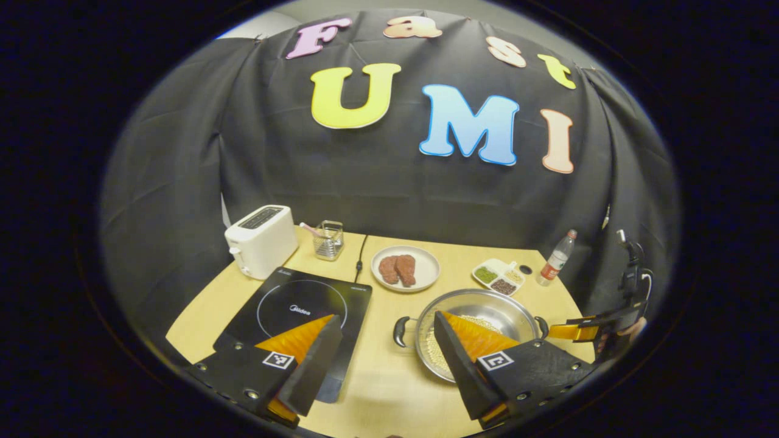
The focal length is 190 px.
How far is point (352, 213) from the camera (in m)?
0.794
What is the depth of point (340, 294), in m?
0.438
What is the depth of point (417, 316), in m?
0.442
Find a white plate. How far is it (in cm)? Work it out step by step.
Pixel: (426, 268)
Opposite edges: (370, 265), (439, 272)
Size in pixels = √((439 − 370)² + (272 − 265)²) = 69 px
Actual size ≈ 22.8 cm
Distance = focal length × actual size ÷ size in pixels = 190 × 22.8 ÷ 69 = 62.8 cm
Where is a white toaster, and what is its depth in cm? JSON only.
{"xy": [260, 236], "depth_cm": 46.2}
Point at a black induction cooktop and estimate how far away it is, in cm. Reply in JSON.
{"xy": [299, 297], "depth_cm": 40.8}
